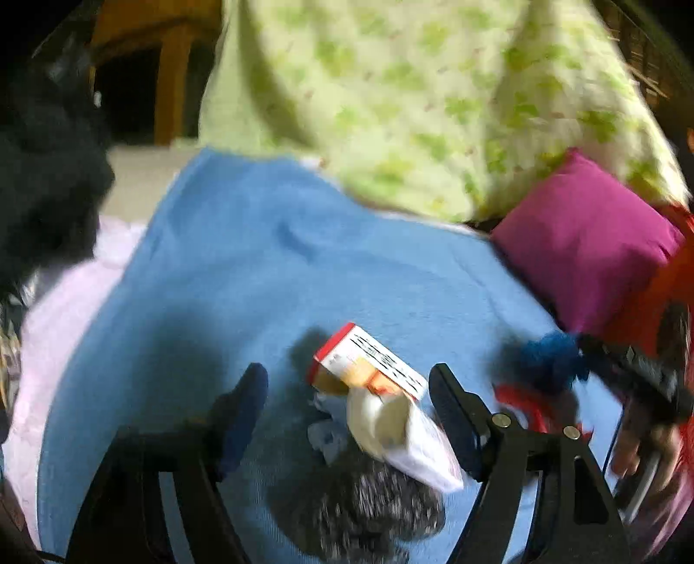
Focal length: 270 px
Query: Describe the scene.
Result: A black two-fingered gripper reaches over a blue cloth spread on what looks like a bed, with small boxes and crumpled or shaggy items on it. A magenta cushion and a pale yellow-green floral fabric are at the back. On the right, a hand is near another black device.
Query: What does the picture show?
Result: It shows a black gripper above a blue cloth with a few small items scattered on it, and a cushion and floral fabric behind.
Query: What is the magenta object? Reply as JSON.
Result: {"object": "cushion"}
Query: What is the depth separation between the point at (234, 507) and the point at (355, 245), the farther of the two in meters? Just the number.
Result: 0.260
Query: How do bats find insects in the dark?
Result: Many bats use echolocation, making high-pitched calls and listening for the echoes.
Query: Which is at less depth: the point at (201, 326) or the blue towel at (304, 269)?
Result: point at (201, 326)
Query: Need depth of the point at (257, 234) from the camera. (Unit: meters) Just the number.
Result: 0.353
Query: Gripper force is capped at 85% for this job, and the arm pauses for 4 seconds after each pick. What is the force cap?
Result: 85%
